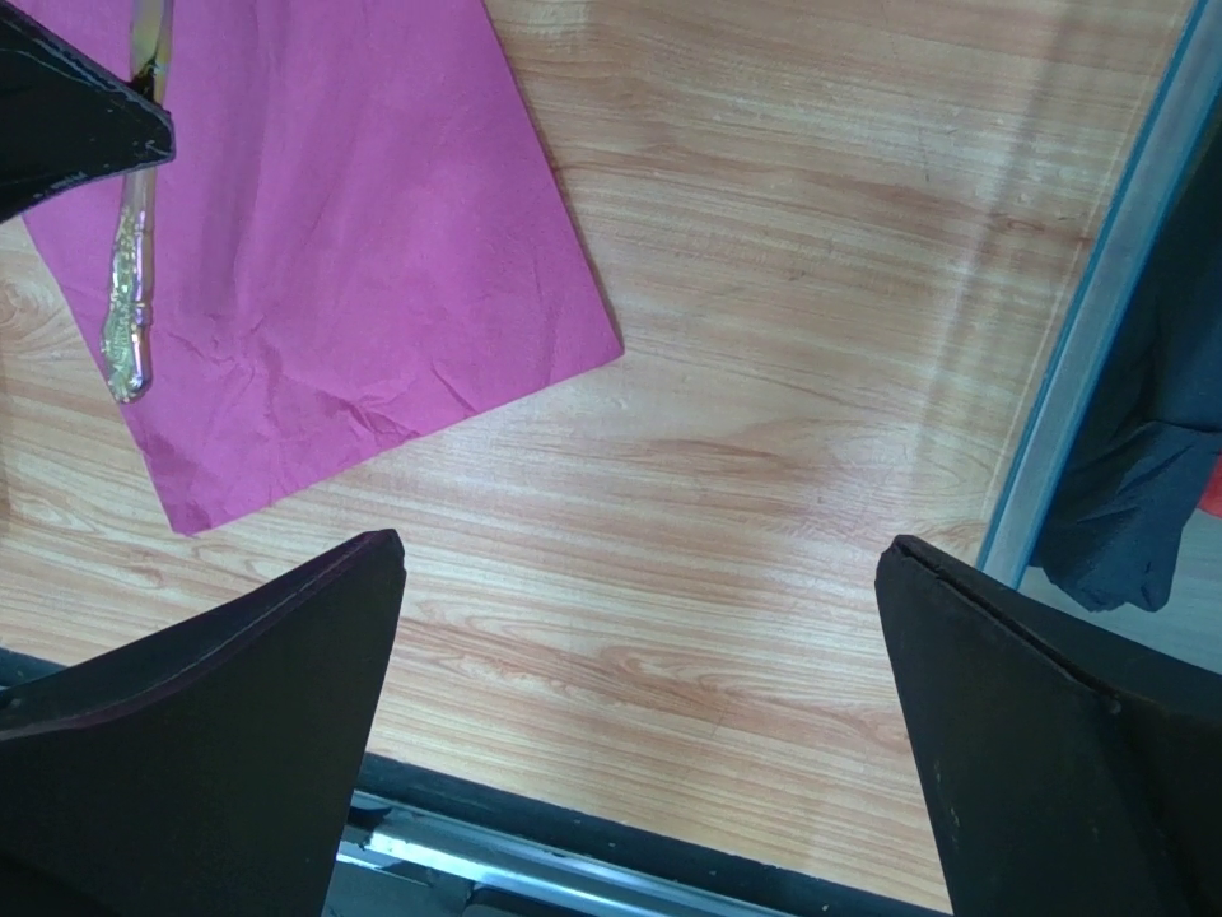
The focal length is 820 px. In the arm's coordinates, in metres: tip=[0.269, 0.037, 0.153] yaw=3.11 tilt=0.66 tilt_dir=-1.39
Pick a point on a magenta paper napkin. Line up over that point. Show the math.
Magenta paper napkin: pixel (379, 303)
Spot straight below the gripper: (706, 412)
Offset right in the image: about -0.117 m
Offset up in the image: about 0.037 m
Image right, in the arm's axes = (cos(yaw), sin(yaw)) = (cos(3.11), sin(3.11)) = (-1.000, 0.032)
Image up, in the arm's axes = (-sin(yaw), cos(yaw)) = (-0.032, -1.000)
Move = offset right * image right + offset up * image up = -0.117 * (-1.000, 0.032) + 0.037 * (-0.032, -1.000) = (0.116, -0.041) m
Target = tip + move = (0.269, 0.037) + (0.116, -0.041) = (0.385, -0.004) m
Length of the move = sqrt(0.116^2 + (-0.041)^2) = 0.123 m
Lined up before the move (within 0.02 m)? 0.123 >= 0.02, so no
